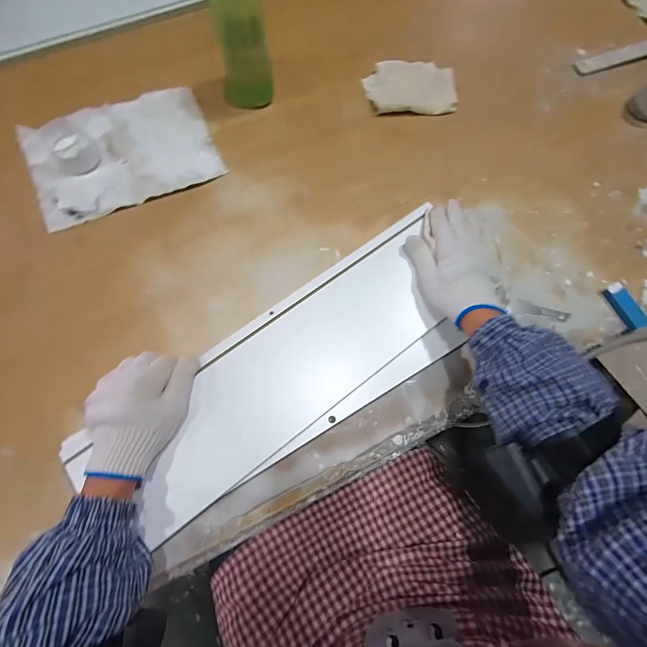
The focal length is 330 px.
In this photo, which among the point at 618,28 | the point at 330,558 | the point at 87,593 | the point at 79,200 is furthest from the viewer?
the point at 618,28

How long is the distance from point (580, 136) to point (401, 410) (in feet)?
1.898

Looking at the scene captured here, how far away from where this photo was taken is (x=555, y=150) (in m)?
0.570

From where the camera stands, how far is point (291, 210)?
0.513m

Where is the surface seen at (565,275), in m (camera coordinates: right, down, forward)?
(0.360, -0.071, 0.491)

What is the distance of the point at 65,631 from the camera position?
9.70 inches

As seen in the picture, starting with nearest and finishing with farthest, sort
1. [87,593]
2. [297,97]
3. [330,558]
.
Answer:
[87,593], [330,558], [297,97]

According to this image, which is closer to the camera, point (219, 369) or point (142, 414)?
point (142, 414)

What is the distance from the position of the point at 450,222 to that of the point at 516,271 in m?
0.141

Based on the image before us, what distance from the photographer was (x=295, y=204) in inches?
20.31

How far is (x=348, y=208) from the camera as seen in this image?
0.515 m

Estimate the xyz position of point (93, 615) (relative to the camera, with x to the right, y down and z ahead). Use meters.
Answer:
(-0.183, 0.232, 0.263)

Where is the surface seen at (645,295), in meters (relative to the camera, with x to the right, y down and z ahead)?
(0.473, -0.041, 0.486)

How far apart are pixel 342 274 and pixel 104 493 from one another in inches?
13.40

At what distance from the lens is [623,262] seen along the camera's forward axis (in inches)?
19.76

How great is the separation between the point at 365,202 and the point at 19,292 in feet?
1.632

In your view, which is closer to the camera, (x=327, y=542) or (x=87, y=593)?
(x=87, y=593)

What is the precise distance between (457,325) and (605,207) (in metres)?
0.382

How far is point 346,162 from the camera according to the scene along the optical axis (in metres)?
0.537

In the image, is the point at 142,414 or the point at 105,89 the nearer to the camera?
the point at 142,414

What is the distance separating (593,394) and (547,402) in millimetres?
36

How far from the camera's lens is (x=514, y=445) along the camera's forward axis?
0.307 meters

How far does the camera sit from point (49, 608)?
0.248 metres
